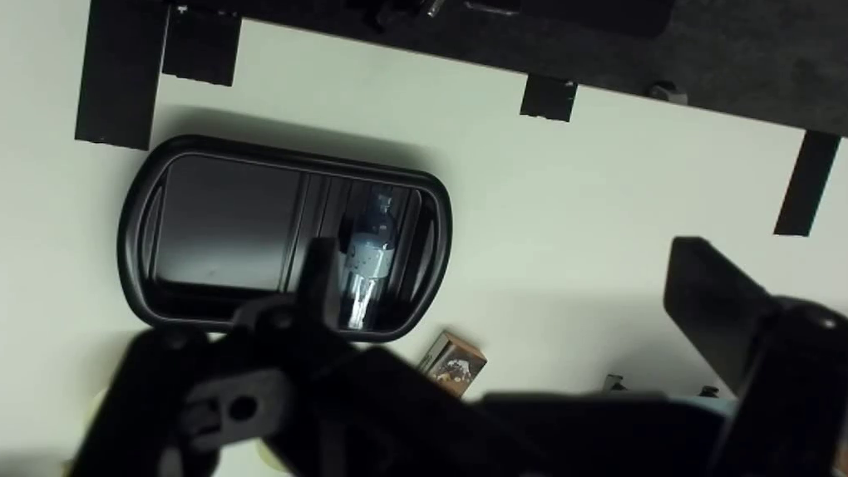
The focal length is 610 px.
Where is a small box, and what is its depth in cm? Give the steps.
Position in the image: (451, 363)
Edges: (431, 347), (474, 378)
Apparent size = sqrt((474 - 431)^2 + (378 - 347)^2) = 53 px
Real size: about 4.6 cm
Depth = focal length * real size / apparent size = 610 * 4.6 / 53 = 52.9 cm
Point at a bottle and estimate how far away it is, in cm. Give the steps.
Position in the image: (370, 249)
Edges: (355, 328), (383, 188)
Apparent size = sqrt((383 - 355)^2 + (328 - 188)^2) = 143 px
Real size: about 11.9 cm
Depth = focal length * real size / apparent size = 610 * 11.9 / 143 = 50.8 cm
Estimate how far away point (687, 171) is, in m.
0.584
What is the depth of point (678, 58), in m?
1.300
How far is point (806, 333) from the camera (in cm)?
10.9
